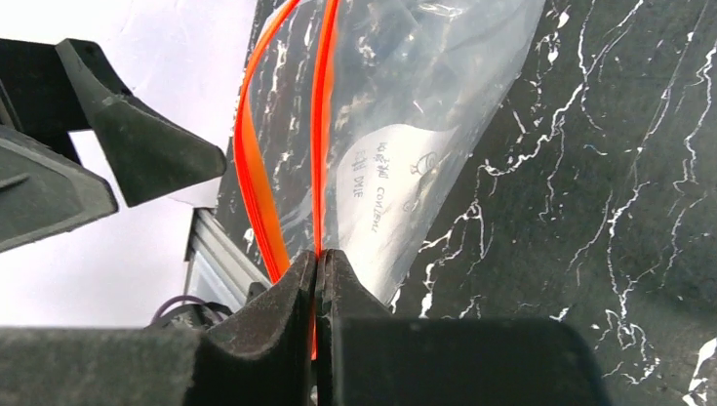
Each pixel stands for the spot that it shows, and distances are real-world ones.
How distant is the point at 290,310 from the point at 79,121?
213 mm

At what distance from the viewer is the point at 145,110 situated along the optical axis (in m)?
0.227

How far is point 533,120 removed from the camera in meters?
0.278

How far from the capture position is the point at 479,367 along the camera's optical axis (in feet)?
0.105

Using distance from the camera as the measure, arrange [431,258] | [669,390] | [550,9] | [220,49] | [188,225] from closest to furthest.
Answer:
[669,390]
[550,9]
[431,258]
[220,49]
[188,225]

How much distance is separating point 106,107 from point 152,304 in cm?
56.0

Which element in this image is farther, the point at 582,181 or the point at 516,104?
the point at 516,104

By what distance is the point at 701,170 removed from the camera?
8.36 inches

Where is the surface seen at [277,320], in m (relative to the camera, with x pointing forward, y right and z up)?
(0.082, -0.016, -0.023)

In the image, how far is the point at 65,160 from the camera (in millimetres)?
150

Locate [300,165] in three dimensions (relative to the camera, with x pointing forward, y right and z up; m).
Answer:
(0.477, -0.065, 0.042)

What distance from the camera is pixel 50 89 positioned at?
219 millimetres

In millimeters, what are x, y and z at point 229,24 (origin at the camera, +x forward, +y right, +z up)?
(597, -184, 254)

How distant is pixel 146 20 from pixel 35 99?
39.0cm

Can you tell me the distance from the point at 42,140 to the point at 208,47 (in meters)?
0.432

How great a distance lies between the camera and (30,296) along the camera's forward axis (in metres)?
0.569

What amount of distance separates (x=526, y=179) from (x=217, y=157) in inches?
7.59

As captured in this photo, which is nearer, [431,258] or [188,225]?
[431,258]

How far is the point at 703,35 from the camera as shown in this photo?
21.6cm

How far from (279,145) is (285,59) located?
10.5 centimetres

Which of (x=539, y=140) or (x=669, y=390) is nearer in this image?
(x=669, y=390)

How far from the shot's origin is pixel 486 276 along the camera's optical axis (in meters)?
0.295

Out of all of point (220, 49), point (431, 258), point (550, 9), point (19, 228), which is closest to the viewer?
point (19, 228)
